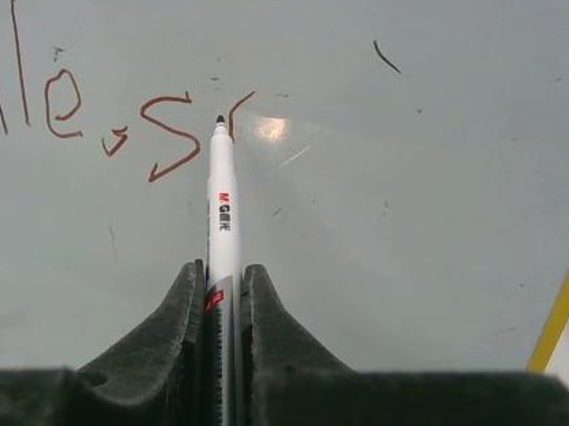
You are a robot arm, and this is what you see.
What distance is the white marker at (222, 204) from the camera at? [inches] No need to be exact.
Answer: Around 6 in
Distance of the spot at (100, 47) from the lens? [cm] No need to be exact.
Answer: Around 21 cm
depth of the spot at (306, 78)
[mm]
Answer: Around 193 mm
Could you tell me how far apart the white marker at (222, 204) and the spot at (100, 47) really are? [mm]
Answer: Around 99 mm
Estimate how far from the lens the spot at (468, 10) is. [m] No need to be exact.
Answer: Around 0.17 m
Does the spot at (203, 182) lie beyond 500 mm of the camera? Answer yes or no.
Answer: No
